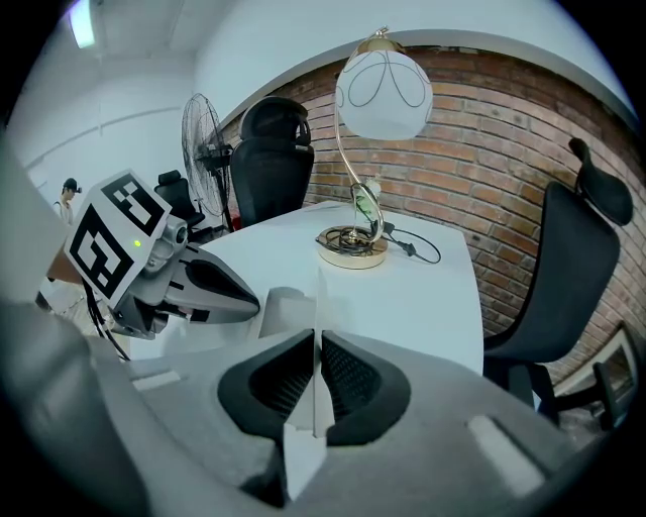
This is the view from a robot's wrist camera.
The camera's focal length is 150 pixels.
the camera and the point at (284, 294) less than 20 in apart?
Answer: yes
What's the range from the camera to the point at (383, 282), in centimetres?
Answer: 25 cm
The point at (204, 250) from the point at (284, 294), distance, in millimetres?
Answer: 126 mm
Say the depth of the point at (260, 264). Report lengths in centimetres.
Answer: 30 cm
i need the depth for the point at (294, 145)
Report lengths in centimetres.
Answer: 48 cm
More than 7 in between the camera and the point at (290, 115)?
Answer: yes
